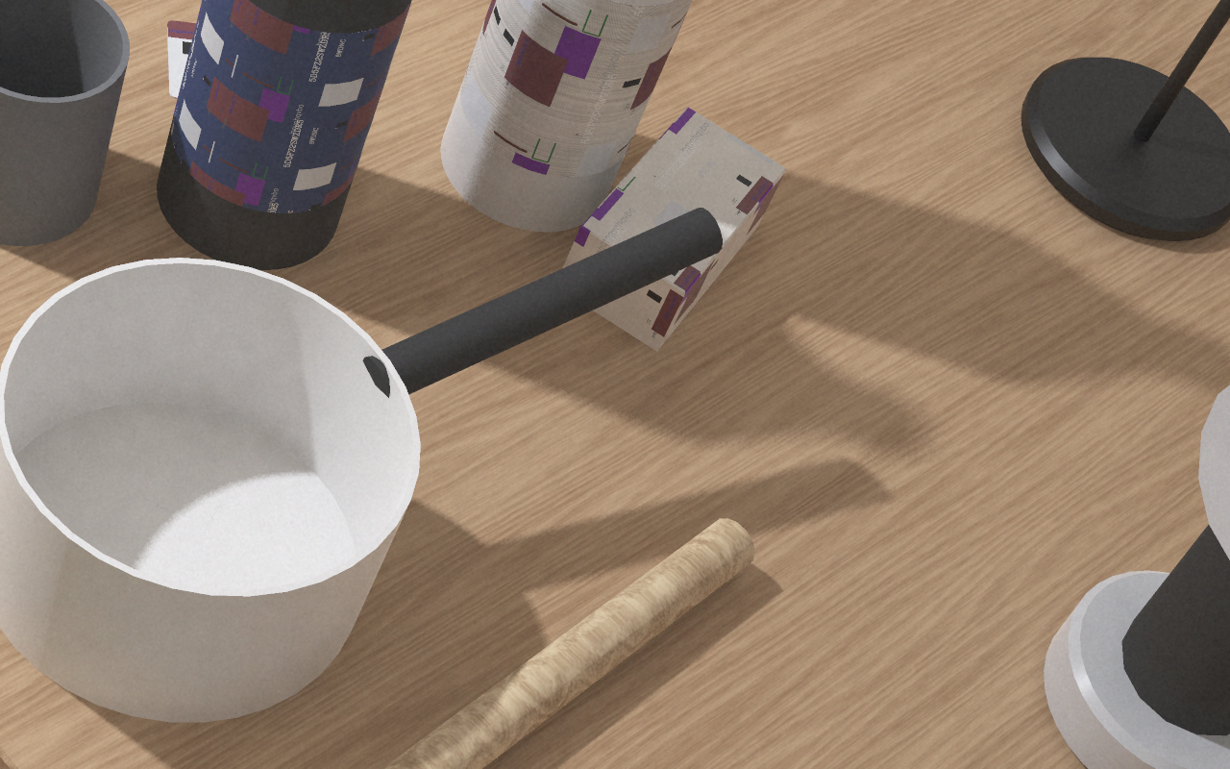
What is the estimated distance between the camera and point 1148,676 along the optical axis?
1186 mm

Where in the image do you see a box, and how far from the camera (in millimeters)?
(669, 192), 1295 millimeters

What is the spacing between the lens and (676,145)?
131.8 centimetres

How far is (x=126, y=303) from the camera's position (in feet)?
3.649

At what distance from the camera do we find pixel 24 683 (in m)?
1.068

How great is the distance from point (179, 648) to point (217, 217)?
0.259 metres

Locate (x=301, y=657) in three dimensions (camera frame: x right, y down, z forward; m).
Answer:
(-0.127, 0.110, 1.074)

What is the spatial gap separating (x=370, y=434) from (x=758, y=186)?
0.284m

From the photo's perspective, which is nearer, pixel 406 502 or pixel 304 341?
pixel 406 502

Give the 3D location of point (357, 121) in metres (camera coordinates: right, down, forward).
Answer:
(-0.115, -0.118, 1.193)

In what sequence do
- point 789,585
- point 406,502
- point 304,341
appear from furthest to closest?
point 789,585
point 304,341
point 406,502

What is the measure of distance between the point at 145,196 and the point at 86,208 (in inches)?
1.53

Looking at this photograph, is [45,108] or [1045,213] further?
[1045,213]

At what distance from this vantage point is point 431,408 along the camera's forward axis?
4.013 ft

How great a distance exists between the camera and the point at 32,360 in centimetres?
108.6

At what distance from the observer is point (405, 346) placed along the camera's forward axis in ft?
3.650

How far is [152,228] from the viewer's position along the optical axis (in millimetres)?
1241

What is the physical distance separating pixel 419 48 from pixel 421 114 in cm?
4.8
